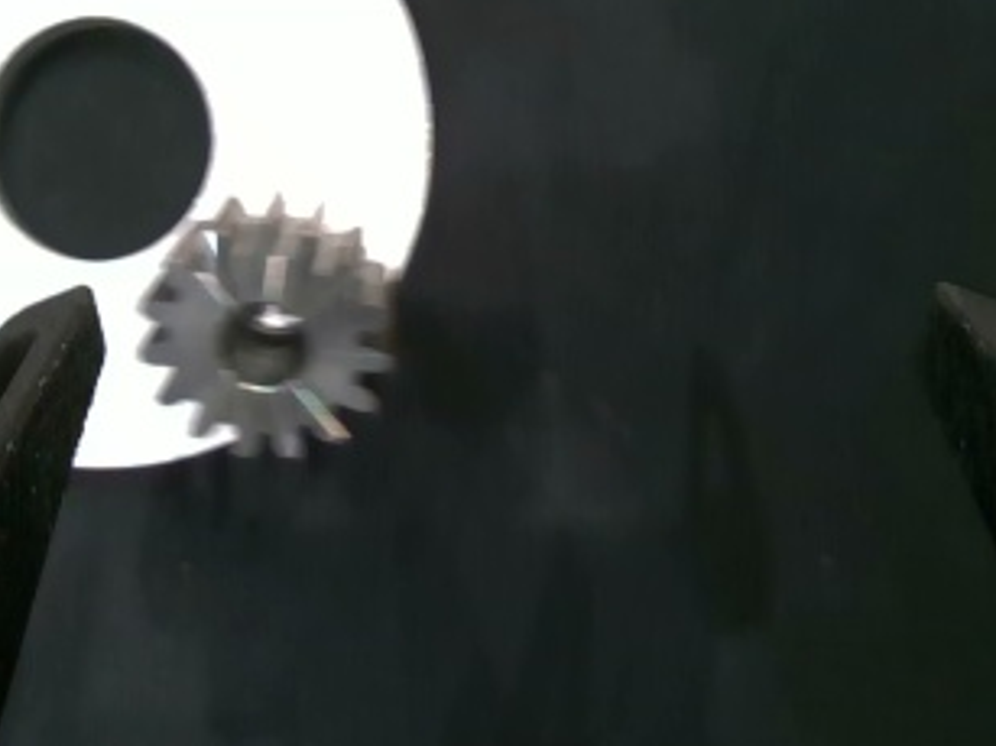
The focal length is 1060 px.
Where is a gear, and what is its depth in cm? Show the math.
Pixel: (264, 303)
Edge pixels: (267, 215), (267, 445)
Span in pixels = 445 - 215 = 230 px
Actual span: about 3.8 cm
Depth = focal length * actual span / span in pixels = 1060 * 3.8 / 230 = 17.5 cm
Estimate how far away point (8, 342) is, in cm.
10.9
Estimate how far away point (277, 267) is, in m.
0.168
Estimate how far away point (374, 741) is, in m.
0.229
